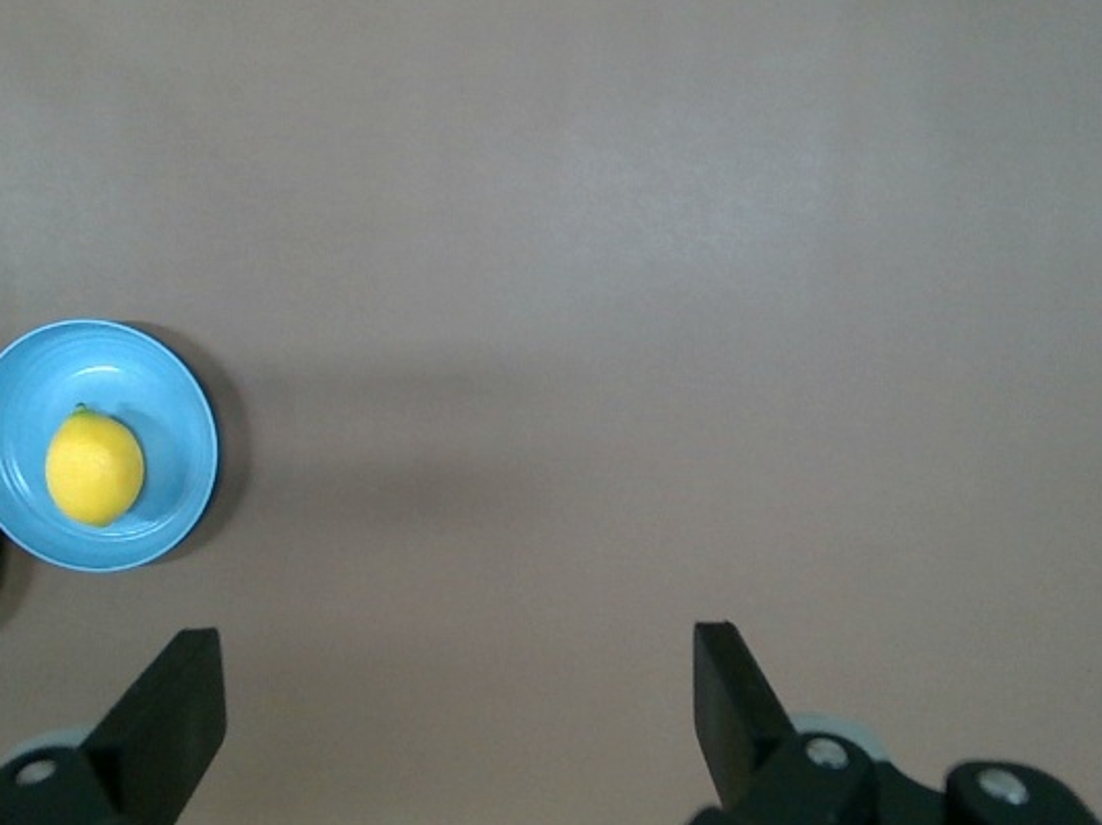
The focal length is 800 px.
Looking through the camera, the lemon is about 57.9 centimeters away.
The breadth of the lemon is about 6.9 centimeters.
